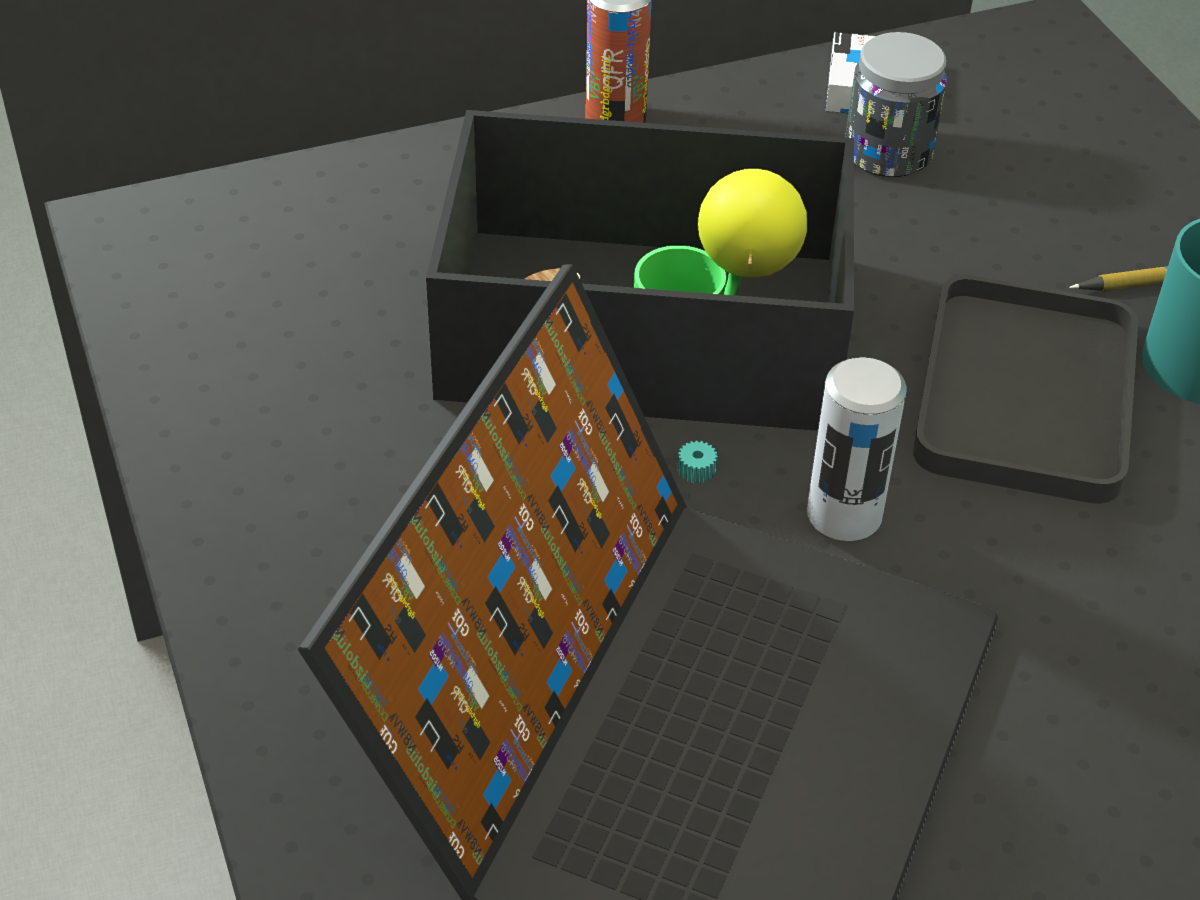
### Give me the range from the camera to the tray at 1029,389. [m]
1.44

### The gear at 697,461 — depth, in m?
1.36

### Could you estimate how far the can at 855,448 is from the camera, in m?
1.26

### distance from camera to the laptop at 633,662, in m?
1.24

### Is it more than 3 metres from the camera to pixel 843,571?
No

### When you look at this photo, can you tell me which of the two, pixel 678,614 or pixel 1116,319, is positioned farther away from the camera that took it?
pixel 1116,319

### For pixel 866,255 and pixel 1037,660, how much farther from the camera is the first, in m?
0.29

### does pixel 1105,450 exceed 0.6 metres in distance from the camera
Yes

